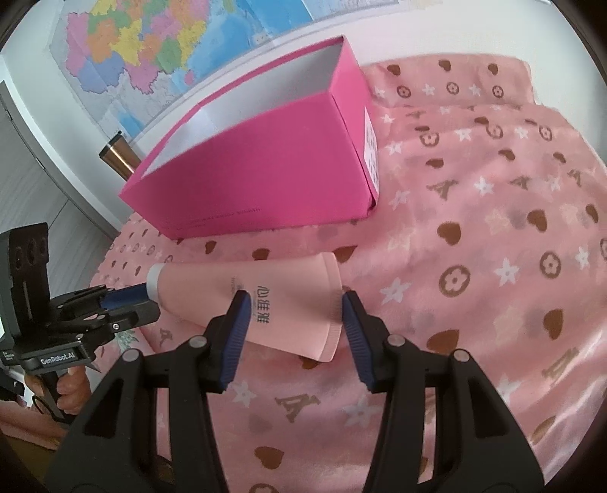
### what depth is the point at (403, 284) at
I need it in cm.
I'd estimate 13.1 centimetres.

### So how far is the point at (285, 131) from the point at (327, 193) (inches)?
Looks like 2.2 inches.

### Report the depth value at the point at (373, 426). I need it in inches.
About 3.4 inches.

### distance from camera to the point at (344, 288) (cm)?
Approximately 15.1 centimetres.

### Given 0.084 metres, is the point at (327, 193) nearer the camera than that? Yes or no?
No.

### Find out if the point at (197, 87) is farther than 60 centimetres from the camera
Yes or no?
No.

